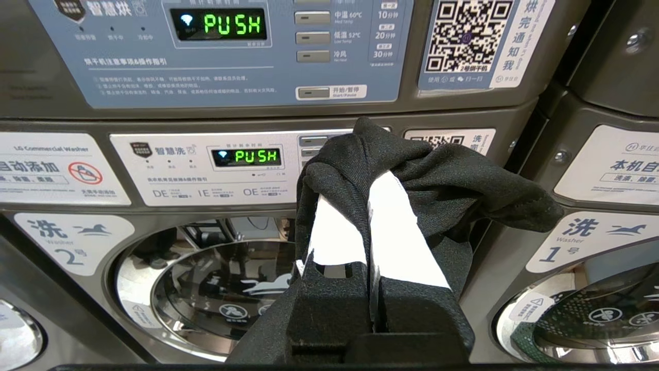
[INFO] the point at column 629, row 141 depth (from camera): 0.348 metres.
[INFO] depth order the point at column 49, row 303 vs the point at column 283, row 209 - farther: The point at column 49, row 303.
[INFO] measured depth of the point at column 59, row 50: 0.262 metres.
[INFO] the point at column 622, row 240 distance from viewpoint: 0.459 metres.
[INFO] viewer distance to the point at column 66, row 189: 0.376 metres.
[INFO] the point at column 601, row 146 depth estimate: 0.360 metres.
